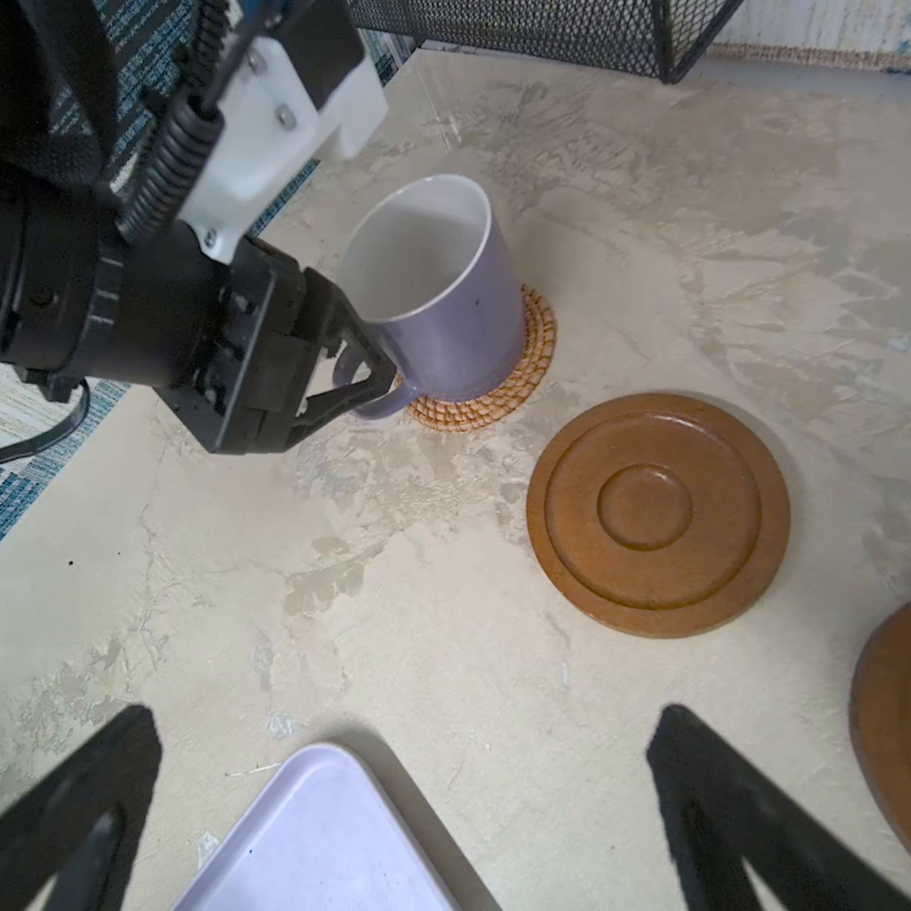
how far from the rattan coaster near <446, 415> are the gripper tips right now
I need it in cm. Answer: 23.4
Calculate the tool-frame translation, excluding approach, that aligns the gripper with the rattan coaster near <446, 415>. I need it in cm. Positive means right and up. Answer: (2.9, -3.8)
